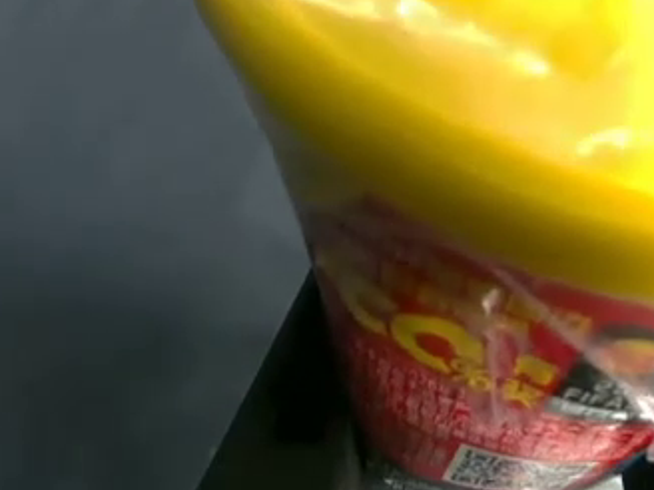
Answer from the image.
Operator: Out of the spot at (x=206, y=271) and the spot at (x=150, y=16), which is closer in?
[a] the spot at (x=150, y=16)
[b] the spot at (x=206, y=271)
Robot: b
Operator: Tell me how far it is between the spot at (x=168, y=271) and the spot at (x=150, y=16).
[a] 20 cm
[b] 14 cm
Robot: b
Operator: Please tell me the depth of the spot at (x=144, y=339) as seen from the camera.
[a] 35 cm
[b] 71 cm
[c] 25 cm
[d] 50 cm
Robot: c
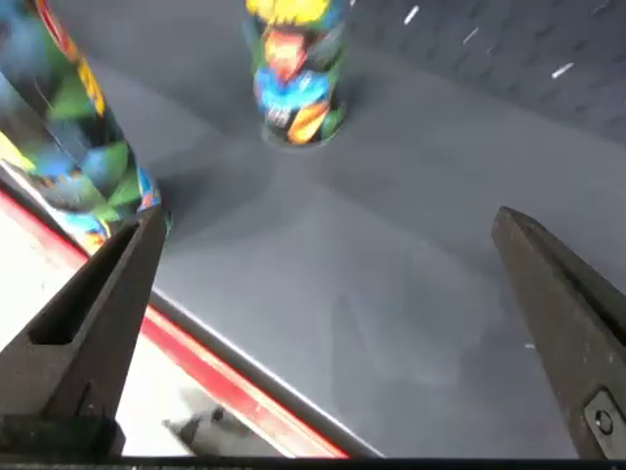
Operator: Out of the spot at (x=282, y=285) and the spot at (x=357, y=65), which is closer in?
[a] the spot at (x=282, y=285)
[b] the spot at (x=357, y=65)
Robot: a
Operator: Tell me how far it is between the spot at (x=16, y=380) and the spot at (x=78, y=149).
[a] 10 cm
[b] 7 cm
[c] 16 cm
Robot: c
Operator: Please tell me the depth of the spot at (x=446, y=170) as seen from the camera.
[a] 20 cm
[b] 54 cm
[c] 33 cm
Robot: c
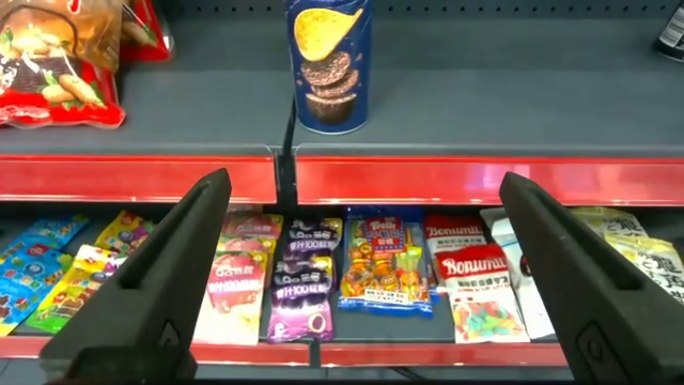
Operator: Out of the spot at (x=43, y=129) and the spot at (x=293, y=46), which is closer in?
[a] the spot at (x=293, y=46)
[b] the spot at (x=43, y=129)
Robot: a
Operator: Tell me how far it is between the spot at (x=357, y=185) and the spot at (x=293, y=46).
[a] 6 cm
[b] 12 cm
Robot: b
Operator: Please tell me the depth of the spot at (x=343, y=252) as seen from the camera.
[a] 207 cm
[b] 66 cm
[c] 117 cm
[d] 367 cm
Robot: b
